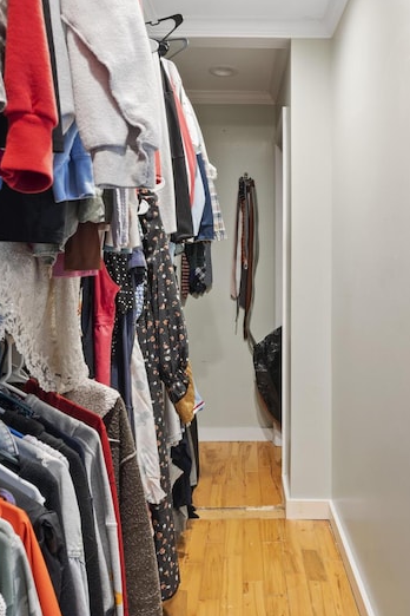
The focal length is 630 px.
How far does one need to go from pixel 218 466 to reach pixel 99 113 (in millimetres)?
3372

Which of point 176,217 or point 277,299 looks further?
point 277,299

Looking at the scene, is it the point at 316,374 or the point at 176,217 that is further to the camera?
the point at 316,374

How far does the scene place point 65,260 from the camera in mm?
1279

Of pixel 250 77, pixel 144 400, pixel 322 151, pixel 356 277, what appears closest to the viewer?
pixel 144 400

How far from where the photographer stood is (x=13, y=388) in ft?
4.47

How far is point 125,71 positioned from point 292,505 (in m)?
2.70

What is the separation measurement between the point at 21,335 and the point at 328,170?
2106 mm

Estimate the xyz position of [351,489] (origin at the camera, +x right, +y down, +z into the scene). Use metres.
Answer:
(0.58, 0.72, 2.50)

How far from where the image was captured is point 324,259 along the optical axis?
301 centimetres

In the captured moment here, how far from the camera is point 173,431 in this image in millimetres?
2265

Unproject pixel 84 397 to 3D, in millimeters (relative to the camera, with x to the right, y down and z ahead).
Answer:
(-267, 197, 1438)

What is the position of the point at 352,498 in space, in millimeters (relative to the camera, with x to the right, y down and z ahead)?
(582, 743, 2466)

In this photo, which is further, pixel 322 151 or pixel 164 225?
pixel 322 151

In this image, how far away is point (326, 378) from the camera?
3040 mm

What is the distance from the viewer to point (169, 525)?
2070 mm

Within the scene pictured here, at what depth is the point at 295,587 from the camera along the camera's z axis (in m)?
2.44

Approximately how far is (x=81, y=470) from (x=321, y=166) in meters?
2.16

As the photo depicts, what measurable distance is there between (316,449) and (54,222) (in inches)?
93.0

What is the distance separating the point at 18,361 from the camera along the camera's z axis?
4.86ft

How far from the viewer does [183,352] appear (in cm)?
223

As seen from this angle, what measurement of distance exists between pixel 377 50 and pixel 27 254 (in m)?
1.36

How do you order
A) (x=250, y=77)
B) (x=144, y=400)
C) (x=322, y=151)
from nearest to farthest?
(x=144, y=400), (x=322, y=151), (x=250, y=77)
